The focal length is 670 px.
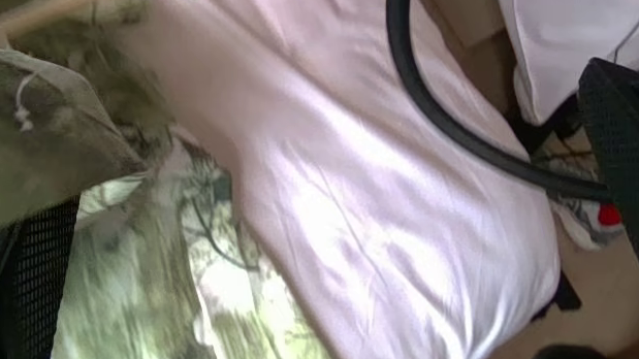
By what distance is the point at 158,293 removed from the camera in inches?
13.35

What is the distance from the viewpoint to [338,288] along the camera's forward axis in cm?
41.7

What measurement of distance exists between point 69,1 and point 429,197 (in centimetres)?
26.8

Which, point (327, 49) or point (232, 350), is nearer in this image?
point (232, 350)

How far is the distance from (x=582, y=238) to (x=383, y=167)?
103.2 cm

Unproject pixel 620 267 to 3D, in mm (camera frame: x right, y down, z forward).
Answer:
(597, 172, 1381)

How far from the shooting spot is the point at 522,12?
43.09 inches

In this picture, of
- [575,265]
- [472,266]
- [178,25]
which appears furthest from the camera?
[575,265]

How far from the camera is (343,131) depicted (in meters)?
0.44

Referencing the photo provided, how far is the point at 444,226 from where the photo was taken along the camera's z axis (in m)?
0.47

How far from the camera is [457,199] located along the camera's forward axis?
1.588ft

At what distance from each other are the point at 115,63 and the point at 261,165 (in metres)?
0.11

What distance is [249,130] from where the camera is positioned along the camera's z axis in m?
0.41

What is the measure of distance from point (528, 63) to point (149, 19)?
862 millimetres

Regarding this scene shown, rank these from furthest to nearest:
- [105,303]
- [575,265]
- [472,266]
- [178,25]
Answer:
[575,265] → [472,266] → [178,25] → [105,303]

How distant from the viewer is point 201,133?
0.40 m

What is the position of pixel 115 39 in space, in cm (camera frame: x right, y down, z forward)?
(-11.5, -7.9, 36.4)

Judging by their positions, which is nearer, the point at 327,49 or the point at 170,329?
the point at 170,329

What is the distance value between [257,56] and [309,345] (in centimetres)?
18.0

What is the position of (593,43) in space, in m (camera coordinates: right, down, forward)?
(0.418, -0.210, 1.033)

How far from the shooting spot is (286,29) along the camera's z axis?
44.4 cm

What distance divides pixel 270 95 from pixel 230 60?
0.03 m

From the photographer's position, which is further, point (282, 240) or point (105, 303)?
point (282, 240)
